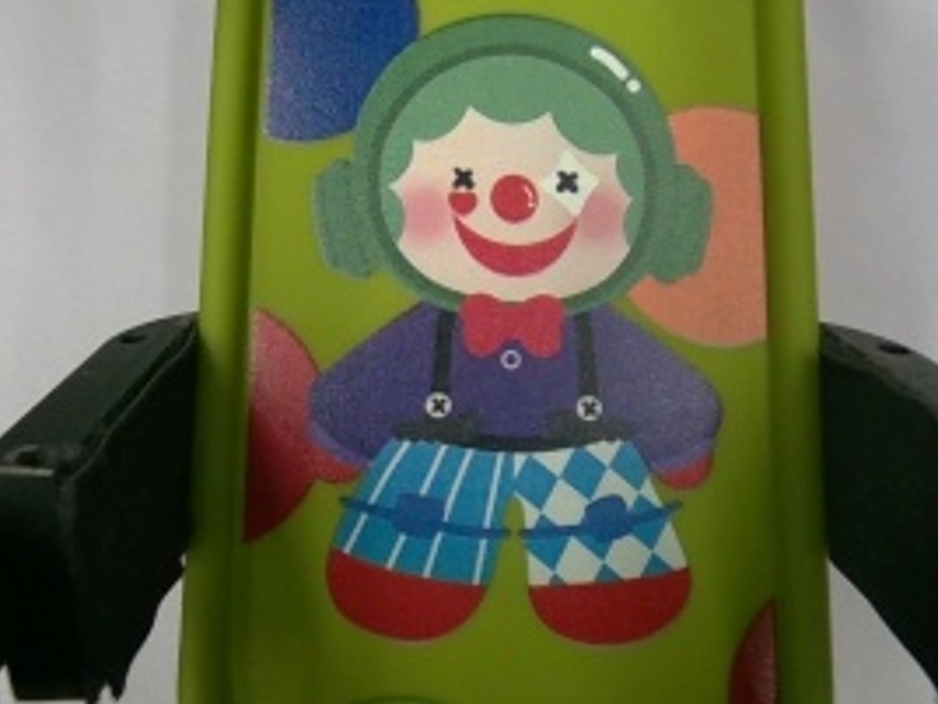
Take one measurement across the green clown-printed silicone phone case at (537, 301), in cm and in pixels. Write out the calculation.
Physical size ≈ 6.4 cm
Edge pixels: (204, 301), (813, 301)
Size in the image = 813 - 204 = 609 px
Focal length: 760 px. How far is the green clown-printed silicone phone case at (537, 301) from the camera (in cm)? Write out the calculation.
Distance = focal length * physical size / size in the image = 760 * 6.4 / 609 = 8.0 cm
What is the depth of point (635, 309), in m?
0.080
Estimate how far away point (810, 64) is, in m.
0.190
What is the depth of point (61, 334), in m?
0.179
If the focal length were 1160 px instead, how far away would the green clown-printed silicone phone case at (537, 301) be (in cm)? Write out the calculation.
Distance = focal length * physical size / size in the image = 1160 * 6.4 / 609 = 12.2 cm
